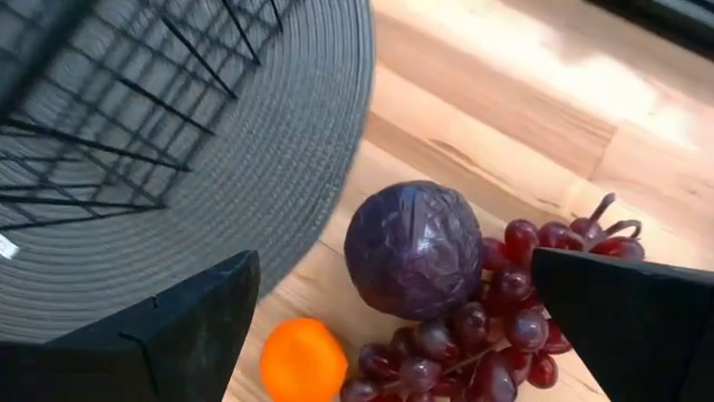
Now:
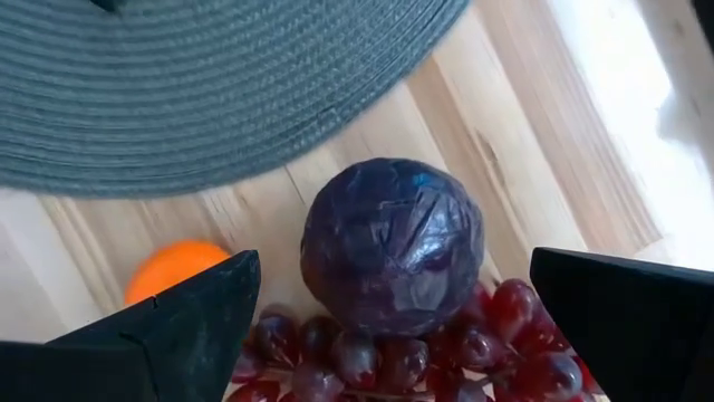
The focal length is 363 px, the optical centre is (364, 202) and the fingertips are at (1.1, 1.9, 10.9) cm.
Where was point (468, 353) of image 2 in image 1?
[512, 293]
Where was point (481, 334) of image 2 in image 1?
[512, 273]
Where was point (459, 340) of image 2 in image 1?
[499, 287]
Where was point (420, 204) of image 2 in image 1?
[405, 209]
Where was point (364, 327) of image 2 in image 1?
[421, 311]
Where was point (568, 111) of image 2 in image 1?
[483, 86]
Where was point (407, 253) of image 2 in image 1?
[412, 243]
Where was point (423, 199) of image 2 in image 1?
[405, 204]
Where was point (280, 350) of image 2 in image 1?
[384, 367]
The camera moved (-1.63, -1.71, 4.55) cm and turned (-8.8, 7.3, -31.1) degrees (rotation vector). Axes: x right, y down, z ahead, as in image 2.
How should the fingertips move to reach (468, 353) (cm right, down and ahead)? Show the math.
Match in image 1: (512, 293)
Lens distortion: small
With the camera's turn undone = (512, 293) rotated by (8.8, -7.3, 31.1) degrees = (410, 283)
Shift in y = 283 − 353 = -70 px
Pixels from centre = 283 − 202 = 81 px
Depth = (focal length × move down − pixels from centre × move ahead) ÷ shift = (363 × (-1.71) − 81 × 4.55) ÷ (-70) = (-620.73 − 368.55) ÷ (-70) = -989.28 ÷ (-70) = 14.1 cm
Right of the camera = (x − centre x) × depth ÷ focal length = (468 − 364) × 14.1 ÷ 363 = 4.0 cm
Down from the camera = (y − centre y) × depth ÷ focal length = (353 − 202) × 14.1 ÷ 363 = 5.9 cm
From the fingertips = (right, down, depth) − fingertips = (4.0, 5.9, 14.1) − (1.1, 1.9, 10.9) = (2.9, 4.0, 3.2) cm
Would the fingertips close on that exact spot? no
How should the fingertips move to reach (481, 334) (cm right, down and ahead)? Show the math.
Match in image 1: (512, 273)
Lens distortion: small
With the camera's turn undone = (512, 273) rotated by (8.8, -7.3, 31.1) degrees = (420, 267)
Shift in y = 267 − 334 = -67 px
Pixels from centre = 267 − 202 = 65 px
Depth = (focal length × move down − pixels from centre × move ahead) ÷ shift = (363 × (-1.71) − 65 × 4.55) ÷ (-67) = (-620.73 − 295.75) ÷ (-67) = -916.48 ÷ (-67) = 13.7 cm
Right of the camera = (x − centre x) × depth ÷ focal length = (481 − 364) × 13.7 ÷ 363 = 4.4 cm
Down from the camera = (y − centre y) × depth ÷ focal length = (334 − 202) × 13.7 ÷ 363 = 5.0 cm
From the fingertips = (right, down, depth) − fingertips = (4.4, 5.0, 13.7) − (1.1, 1.9, 10.9) = (3.3, 3.1, 2.8) cm
Would the fingertips close on that exact spot? no
